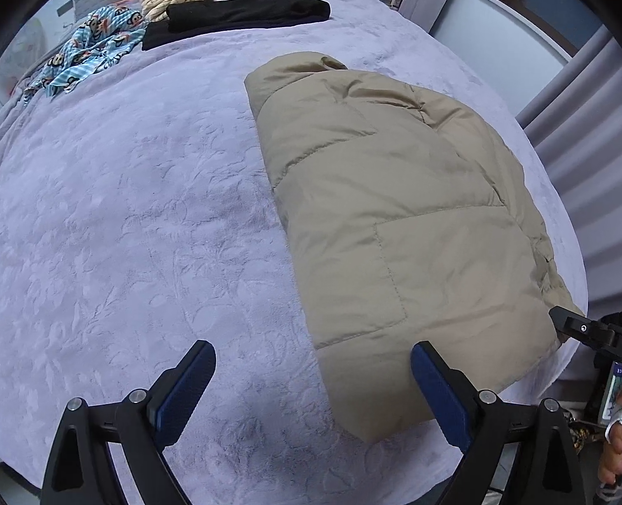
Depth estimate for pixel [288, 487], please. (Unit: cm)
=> 15.1cm
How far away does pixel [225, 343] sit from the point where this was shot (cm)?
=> 19.9cm
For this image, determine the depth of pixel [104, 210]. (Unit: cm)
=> 22.8cm
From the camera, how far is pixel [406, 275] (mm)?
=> 130mm
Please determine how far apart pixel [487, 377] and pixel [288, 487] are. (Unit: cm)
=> 18.5cm
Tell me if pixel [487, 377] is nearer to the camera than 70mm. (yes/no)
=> No
